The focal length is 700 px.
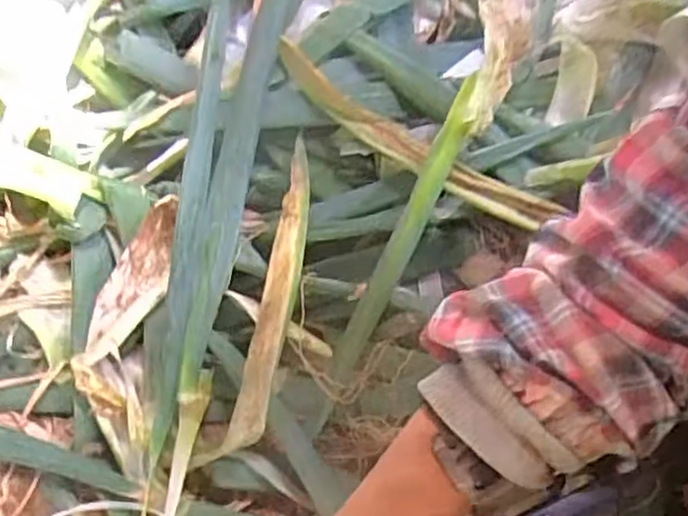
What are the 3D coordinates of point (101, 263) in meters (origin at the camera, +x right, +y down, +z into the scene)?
(-0.227, 0.005, 0.638)

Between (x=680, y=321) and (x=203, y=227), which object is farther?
(x=203, y=227)

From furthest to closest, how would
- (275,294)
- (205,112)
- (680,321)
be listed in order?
(205,112)
(275,294)
(680,321)

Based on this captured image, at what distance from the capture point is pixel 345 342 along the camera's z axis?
1.849 ft

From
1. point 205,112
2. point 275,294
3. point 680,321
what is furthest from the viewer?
point 205,112

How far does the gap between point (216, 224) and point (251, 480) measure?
22.0 cm

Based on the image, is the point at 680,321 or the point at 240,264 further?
the point at 240,264

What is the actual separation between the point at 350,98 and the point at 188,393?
11.49 inches

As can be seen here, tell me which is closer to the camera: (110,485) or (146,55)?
(110,485)

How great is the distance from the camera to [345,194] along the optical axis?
0.604 m

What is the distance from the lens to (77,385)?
22.73 inches

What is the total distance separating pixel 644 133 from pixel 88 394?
1.528 feet

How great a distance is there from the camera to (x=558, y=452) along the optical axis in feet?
0.994

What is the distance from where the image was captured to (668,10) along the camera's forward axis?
23.11 inches

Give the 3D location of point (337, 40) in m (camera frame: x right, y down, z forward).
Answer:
(-0.008, -0.200, 0.667)

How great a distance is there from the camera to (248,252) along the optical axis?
59.9cm

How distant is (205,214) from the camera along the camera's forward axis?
61.5 cm

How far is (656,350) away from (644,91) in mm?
339

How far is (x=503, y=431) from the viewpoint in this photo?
0.302 m

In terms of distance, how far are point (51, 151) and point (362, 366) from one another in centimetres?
35.0

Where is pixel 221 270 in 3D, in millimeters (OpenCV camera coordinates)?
(-108, 11, 609)

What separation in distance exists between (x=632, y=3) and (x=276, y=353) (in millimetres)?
402

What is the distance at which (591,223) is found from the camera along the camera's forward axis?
30.3cm
